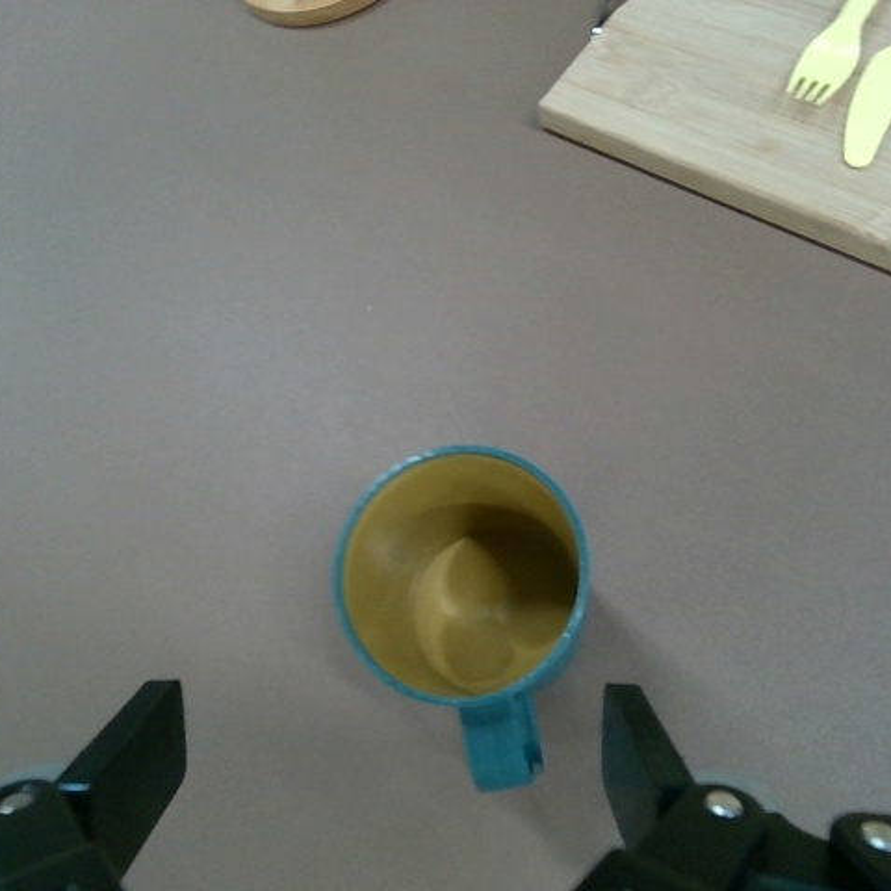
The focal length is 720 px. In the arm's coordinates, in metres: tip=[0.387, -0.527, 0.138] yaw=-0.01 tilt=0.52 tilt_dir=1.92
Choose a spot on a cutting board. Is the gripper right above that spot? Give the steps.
Cutting board: pixel (674, 91)
Going straight down, the gripper lands at: (485, 737)
Error right in the picture ≈ 0.116 m
Error up in the picture ≈ 0.315 m
Picture right, in the arm's axes = (cos(yaw), sin(yaw)) = (cos(-0.01), sin(-0.01)) = (1.000, -0.010)
Picture up, in the arm's axes = (-sin(yaw), cos(yaw)) = (0.010, 1.000)
Move = error right * picture right + error up * picture up = 0.116 * (1.000, -0.010) + 0.315 * (0.010, 1.000) = (0.119, 0.314) m
New position = tip + move = (0.387, -0.527) + (0.119, 0.314) = (0.506, -0.213) m
Length of the move = sqrt(0.119^2 + 0.314^2) = 0.336 m
Lined up (within 0.02 m)? 0.336 >= 0.02, so no
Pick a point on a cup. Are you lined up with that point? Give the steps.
Cup: pixel (463, 555)
Going straight down, the gripper lands at: (485, 737)
Error right in the picture ≈ -0.007 m
Error up in the picture ≈ 0.077 m
Picture right, in the arm's axes = (cos(yaw), sin(yaw)) = (cos(-0.01), sin(-0.01)) = (1.000, -0.010)
Picture up, in the arm's axes = (-sin(yaw), cos(yaw)) = (0.010, 1.000)
Move = error right * picture right + error up * picture up = -0.007 * (1.000, -0.010) + 0.077 * (0.010, 1.000) = (-0.006, 0.077) m
New position = tip + move = (0.387, -0.527) + (-0.006, 0.077) = (0.381, -0.450) m
Length of the move = sqrt((-0.006)^2 + 0.077^2) = 0.077 m
Lined up (within 0.02 m)? 0.077 >= 0.02, so no
